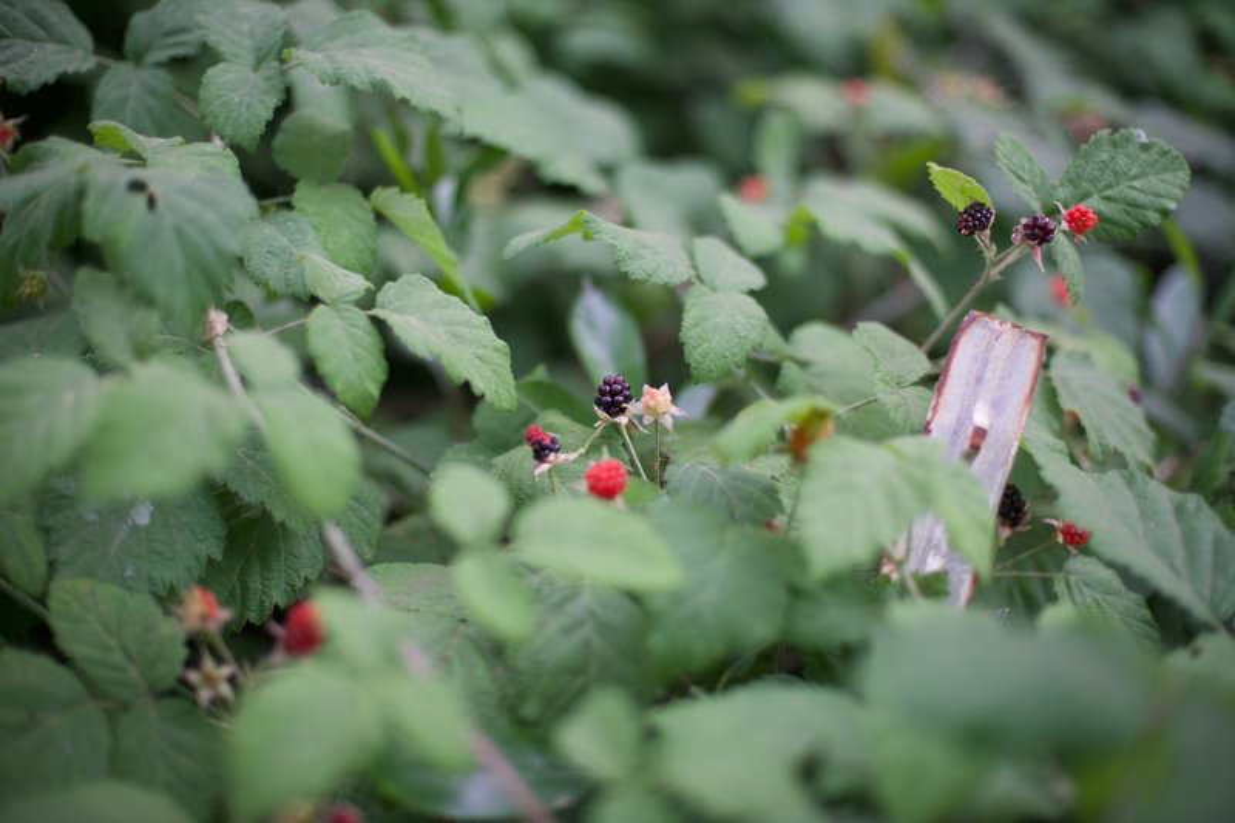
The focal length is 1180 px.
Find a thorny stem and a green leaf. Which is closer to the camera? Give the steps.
Thorny stem: at (974, 292), depth ~ 59.5 cm
Green leaf: at (886, 502), depth ~ 43.7 cm
Comparison: 43.7 < 59.5
Closer to the camera: green leaf
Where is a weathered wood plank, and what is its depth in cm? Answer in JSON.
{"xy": [977, 426], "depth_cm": 52.6}
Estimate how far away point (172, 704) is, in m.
0.462
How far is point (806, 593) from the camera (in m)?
0.464
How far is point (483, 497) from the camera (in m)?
0.439
